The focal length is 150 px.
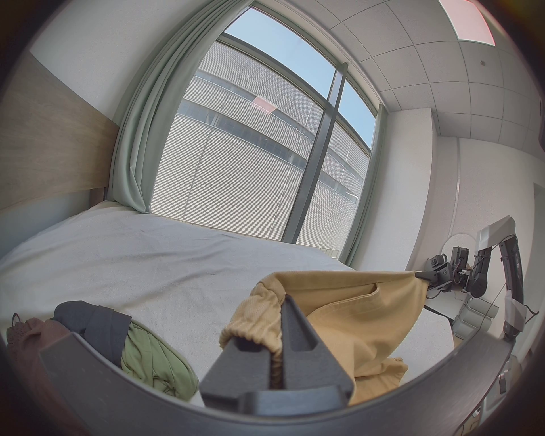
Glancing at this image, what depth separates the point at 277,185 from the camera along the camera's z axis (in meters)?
1.400

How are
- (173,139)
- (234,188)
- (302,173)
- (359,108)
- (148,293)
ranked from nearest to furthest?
1. (148,293)
2. (173,139)
3. (234,188)
4. (302,173)
5. (359,108)

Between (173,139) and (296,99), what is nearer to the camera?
(173,139)

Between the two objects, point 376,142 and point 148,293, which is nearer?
point 148,293

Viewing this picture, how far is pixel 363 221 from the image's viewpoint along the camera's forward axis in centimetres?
184.1

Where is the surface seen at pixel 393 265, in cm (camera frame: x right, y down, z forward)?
(152.8, 59.2, 147.8)

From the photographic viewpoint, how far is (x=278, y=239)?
1.554 meters

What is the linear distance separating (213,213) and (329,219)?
4.368 feet

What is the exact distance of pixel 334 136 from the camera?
61.74 inches

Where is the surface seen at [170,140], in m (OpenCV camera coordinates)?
(-0.715, -0.551, 0.836)

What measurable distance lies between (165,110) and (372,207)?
246.7 centimetres

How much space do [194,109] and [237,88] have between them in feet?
1.383

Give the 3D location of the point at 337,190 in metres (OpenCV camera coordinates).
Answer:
(0.818, -0.346, 1.728)

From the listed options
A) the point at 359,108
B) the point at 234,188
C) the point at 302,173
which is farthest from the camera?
the point at 359,108

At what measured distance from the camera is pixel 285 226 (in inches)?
61.68

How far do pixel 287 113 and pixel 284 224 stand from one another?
1.148m

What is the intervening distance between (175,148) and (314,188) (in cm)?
127.7

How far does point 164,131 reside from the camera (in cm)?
70.7

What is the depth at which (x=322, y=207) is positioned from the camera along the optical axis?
164.8 cm

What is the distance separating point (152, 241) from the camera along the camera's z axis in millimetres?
505

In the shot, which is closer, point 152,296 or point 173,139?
point 152,296

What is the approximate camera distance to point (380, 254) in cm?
164.0

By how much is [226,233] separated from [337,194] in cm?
139.0
